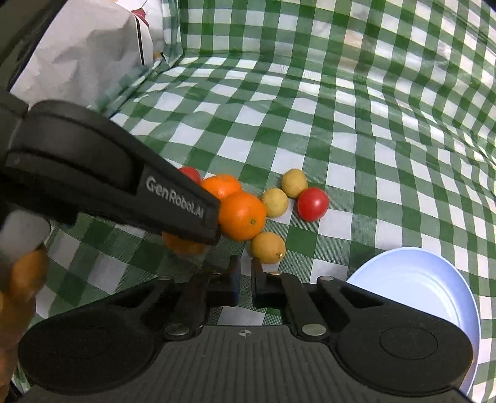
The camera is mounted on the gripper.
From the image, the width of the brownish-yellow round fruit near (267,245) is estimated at 27 mm.
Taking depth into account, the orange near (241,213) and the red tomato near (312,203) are 72 mm apart.
